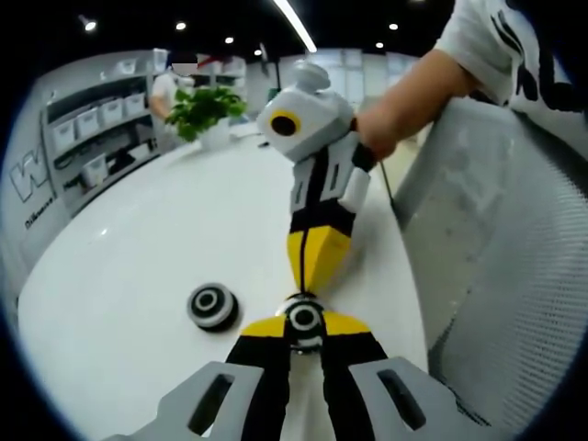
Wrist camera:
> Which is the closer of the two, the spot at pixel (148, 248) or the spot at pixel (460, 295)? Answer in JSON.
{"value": "spot at pixel (460, 295)"}
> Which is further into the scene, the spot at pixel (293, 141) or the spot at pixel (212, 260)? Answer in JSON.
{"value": "spot at pixel (212, 260)"}
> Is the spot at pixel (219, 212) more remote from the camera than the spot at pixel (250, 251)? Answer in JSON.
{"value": true}
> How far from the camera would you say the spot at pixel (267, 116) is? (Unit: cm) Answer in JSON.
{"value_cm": 15.0}
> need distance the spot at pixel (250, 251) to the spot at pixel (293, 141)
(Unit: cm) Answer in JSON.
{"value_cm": 12.3}
